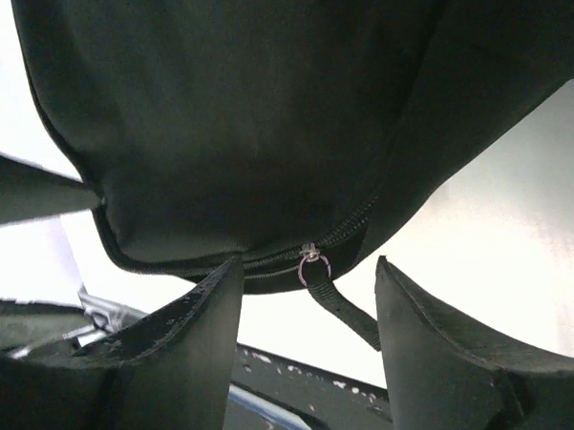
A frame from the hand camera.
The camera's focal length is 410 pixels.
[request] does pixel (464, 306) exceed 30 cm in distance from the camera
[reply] No
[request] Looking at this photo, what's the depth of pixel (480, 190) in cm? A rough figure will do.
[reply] About 16 cm
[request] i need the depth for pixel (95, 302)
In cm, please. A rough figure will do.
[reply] About 75 cm
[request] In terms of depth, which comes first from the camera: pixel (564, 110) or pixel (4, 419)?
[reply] Pixel (4, 419)
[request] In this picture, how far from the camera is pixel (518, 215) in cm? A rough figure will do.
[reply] About 15 cm
